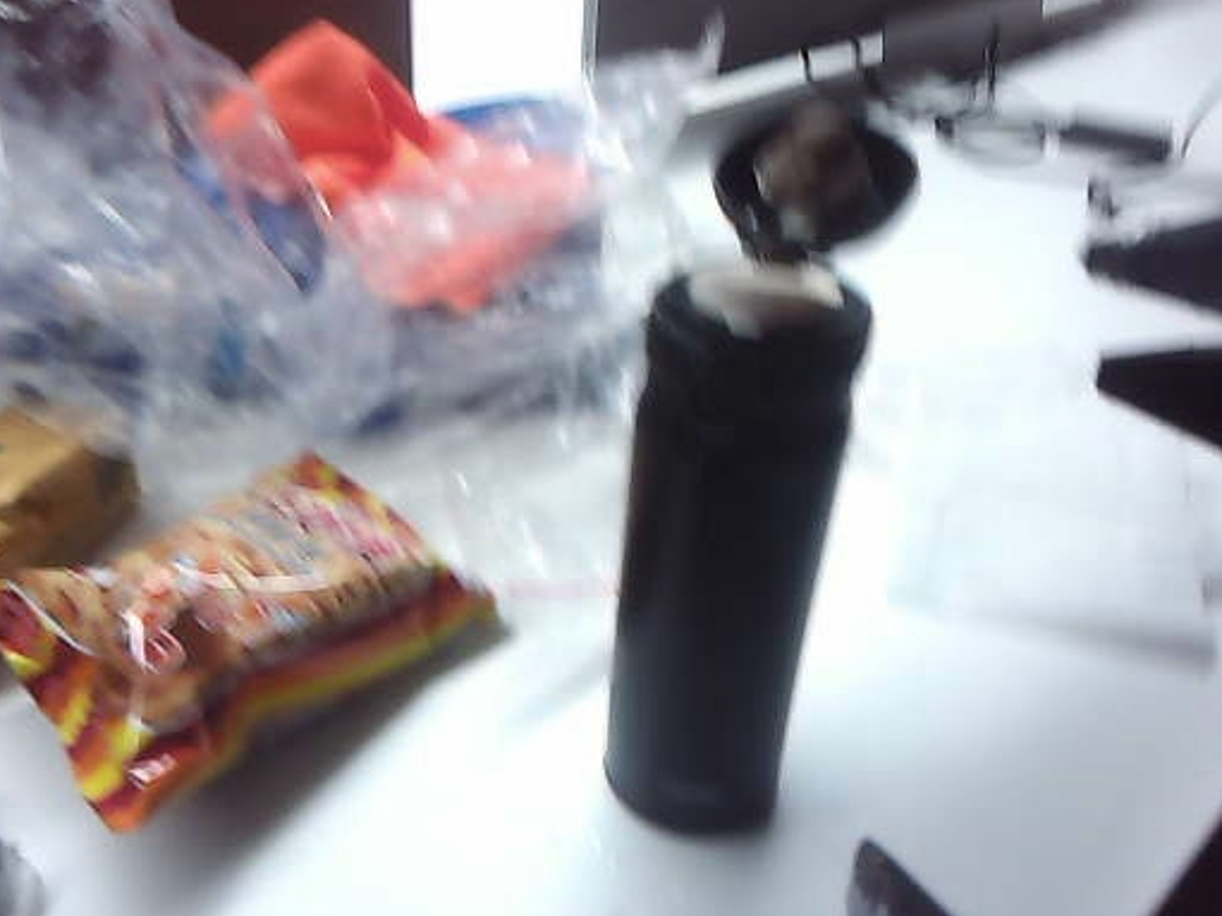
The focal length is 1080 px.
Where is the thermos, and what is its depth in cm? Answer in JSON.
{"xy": [732, 544], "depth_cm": 30.8}
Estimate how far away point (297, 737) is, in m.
0.420
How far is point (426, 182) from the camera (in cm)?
48.6
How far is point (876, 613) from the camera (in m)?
0.480
